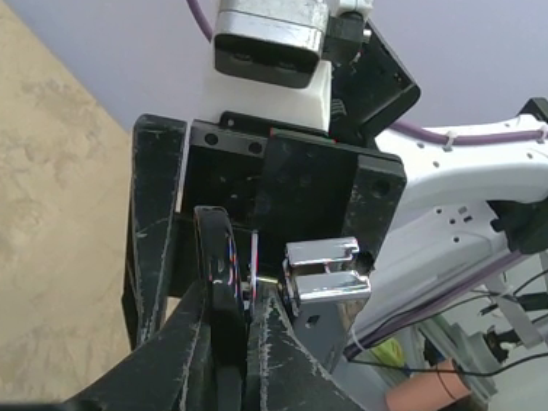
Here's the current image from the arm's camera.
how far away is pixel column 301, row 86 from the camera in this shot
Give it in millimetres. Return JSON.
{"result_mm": 244}

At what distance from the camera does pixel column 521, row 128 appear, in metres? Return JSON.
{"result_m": 0.466}

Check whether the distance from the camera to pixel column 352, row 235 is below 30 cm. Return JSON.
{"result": true}

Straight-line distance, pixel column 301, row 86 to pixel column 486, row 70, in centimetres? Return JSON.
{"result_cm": 58.8}

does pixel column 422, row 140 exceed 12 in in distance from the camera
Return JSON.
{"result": true}

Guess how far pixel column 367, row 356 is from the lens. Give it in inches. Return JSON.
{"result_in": 39.5}

